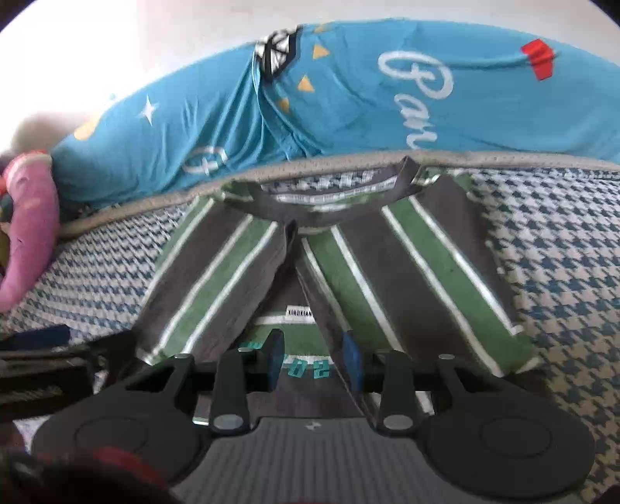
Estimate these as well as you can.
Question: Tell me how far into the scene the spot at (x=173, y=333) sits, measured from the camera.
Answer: I'd estimate 8.6 inches.

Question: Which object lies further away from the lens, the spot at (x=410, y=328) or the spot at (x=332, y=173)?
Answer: The more distant is the spot at (x=332, y=173).

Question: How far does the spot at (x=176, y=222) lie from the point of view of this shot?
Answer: Estimated at 12.8 inches.

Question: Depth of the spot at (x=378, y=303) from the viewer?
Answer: Close to 7.9 inches.

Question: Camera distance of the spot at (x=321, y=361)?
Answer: 7.3 inches from the camera.

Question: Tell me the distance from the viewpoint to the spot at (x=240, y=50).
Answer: 11.1 inches or so.

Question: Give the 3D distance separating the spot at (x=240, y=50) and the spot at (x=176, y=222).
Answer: It comes to 9.4 inches.

